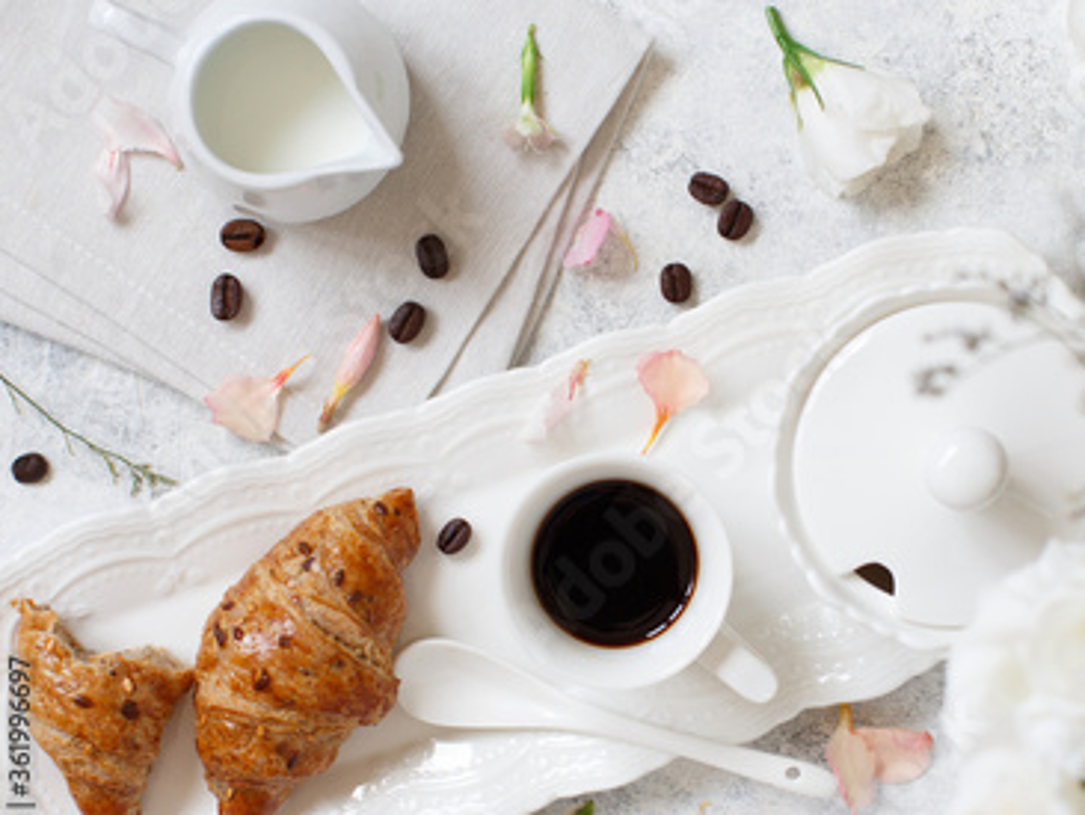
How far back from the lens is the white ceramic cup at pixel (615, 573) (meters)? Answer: 0.625 m
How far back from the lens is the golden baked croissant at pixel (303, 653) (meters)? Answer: 0.617 m
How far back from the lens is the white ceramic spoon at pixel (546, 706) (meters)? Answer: 0.647 m
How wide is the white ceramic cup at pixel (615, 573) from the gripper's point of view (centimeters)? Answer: 6.7 cm
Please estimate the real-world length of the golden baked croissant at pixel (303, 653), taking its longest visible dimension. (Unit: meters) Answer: 0.108 m
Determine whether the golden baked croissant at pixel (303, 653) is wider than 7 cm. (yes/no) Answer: no
